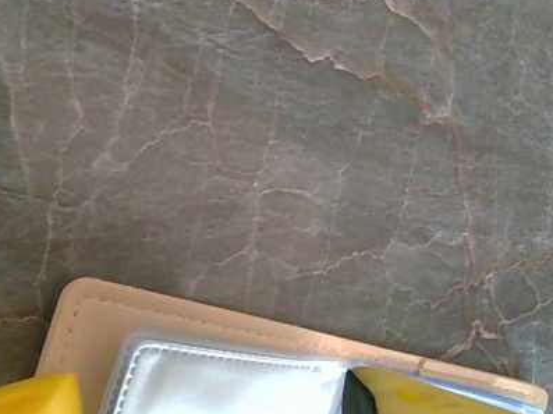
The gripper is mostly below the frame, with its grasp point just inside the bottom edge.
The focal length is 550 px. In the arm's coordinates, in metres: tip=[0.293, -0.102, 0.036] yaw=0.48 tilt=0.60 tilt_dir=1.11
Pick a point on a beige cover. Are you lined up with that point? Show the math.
Beige cover: pixel (222, 326)
Where the gripper would land, going straight down: (169, 364)
Offset right in the image ~ 0.015 m
Offset up in the image ~ 0.003 m
Image right, in the arm's axes = (cos(yaw), sin(yaw)) = (cos(0.48), sin(0.48)) = (0.887, 0.462)
Image up, in the arm's axes = (-sin(yaw), cos(yaw)) = (-0.462, 0.887)
Move = offset right * image right + offset up * image up = 0.015 * (0.887, 0.462) + 0.003 * (-0.462, 0.887) = (0.012, 0.010) m
Target = tip + move = (0.293, -0.102) + (0.012, 0.010) = (0.305, -0.092) m
Length of the move = sqrt(0.012**2 + 0.010**2) = 0.016 m
Lined up (within 0.02 m)? 0.016 < 0.02, so yes
